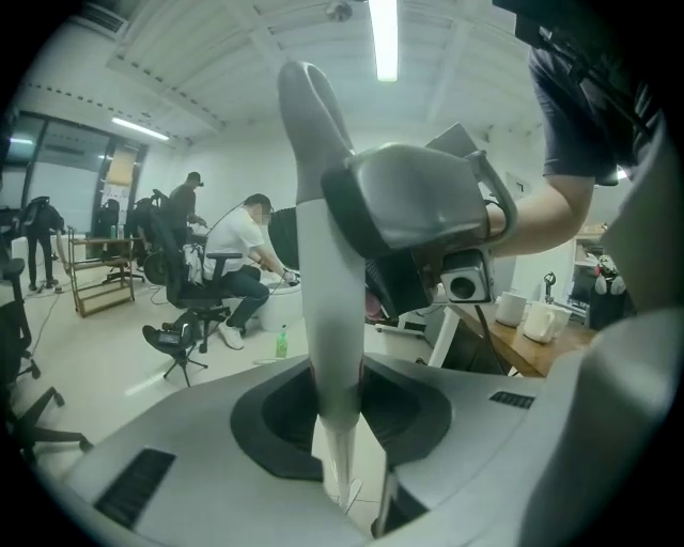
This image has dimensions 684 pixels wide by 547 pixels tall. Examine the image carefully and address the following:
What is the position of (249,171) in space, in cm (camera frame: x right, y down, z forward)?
(-134.4, -149.6, 209.0)

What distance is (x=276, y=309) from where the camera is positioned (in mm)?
1348

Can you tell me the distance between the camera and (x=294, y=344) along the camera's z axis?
1.293 metres

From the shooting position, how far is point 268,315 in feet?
4.406

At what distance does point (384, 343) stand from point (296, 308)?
0.965 metres

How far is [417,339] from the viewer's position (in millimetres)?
1685

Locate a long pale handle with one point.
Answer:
(321,246)

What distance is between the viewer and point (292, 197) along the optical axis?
1.982 meters

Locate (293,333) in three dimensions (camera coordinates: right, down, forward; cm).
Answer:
(-41.6, 62.7, 145.0)

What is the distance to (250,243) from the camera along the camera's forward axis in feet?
3.511

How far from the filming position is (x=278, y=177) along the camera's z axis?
2002mm

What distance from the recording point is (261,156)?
6.670 feet

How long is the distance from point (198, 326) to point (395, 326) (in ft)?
6.202

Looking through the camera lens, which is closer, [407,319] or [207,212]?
[407,319]

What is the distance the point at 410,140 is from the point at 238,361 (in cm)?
287.2

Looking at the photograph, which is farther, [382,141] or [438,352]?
[382,141]

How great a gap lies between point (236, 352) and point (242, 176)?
2460 mm

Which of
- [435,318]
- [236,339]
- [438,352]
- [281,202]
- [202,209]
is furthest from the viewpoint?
[202,209]
